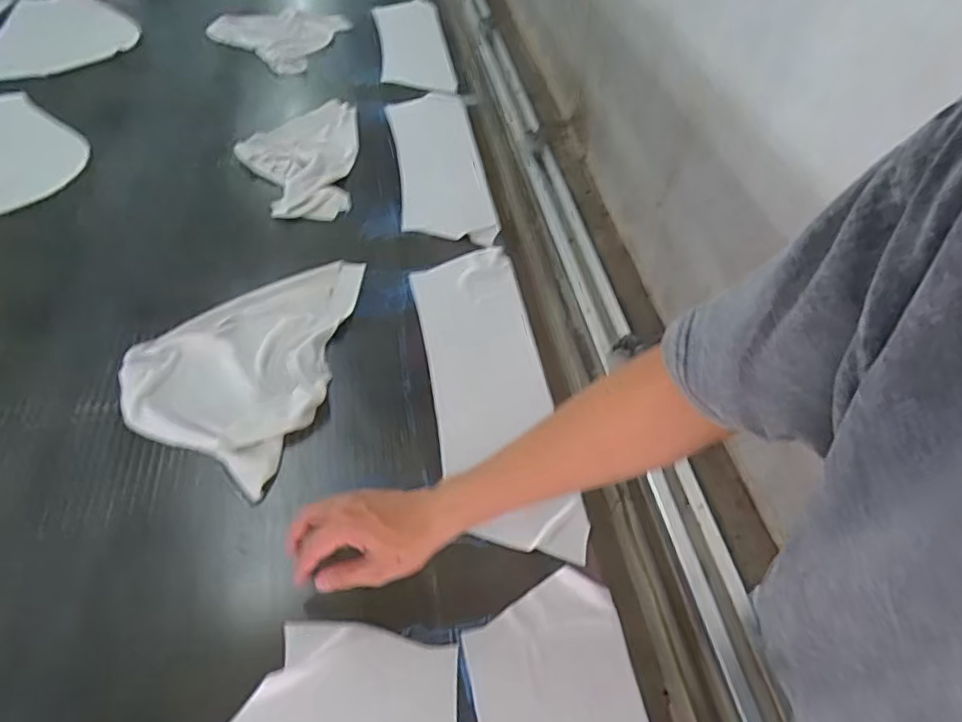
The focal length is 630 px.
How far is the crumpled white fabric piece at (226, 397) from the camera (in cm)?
77.7
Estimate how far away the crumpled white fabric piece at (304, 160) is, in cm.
106.3
